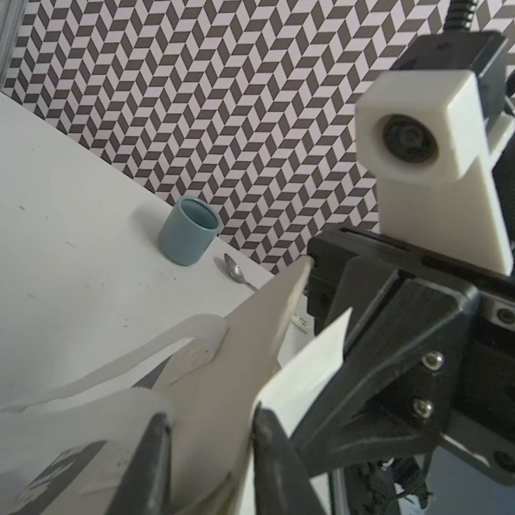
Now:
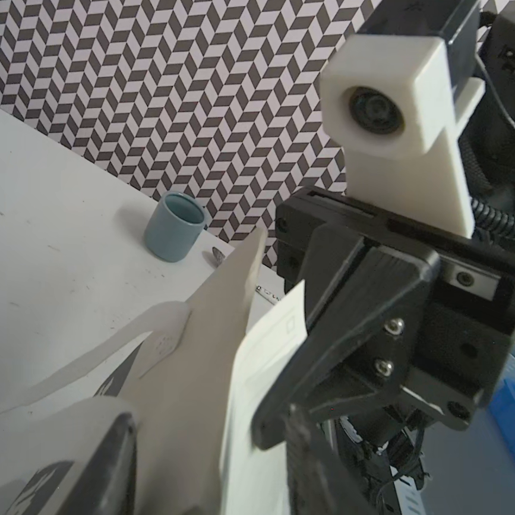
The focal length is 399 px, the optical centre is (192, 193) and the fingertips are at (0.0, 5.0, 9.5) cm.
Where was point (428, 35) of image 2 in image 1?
[459, 69]
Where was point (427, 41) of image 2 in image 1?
[459, 73]
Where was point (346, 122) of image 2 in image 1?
[379, 150]
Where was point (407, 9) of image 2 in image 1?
[438, 48]
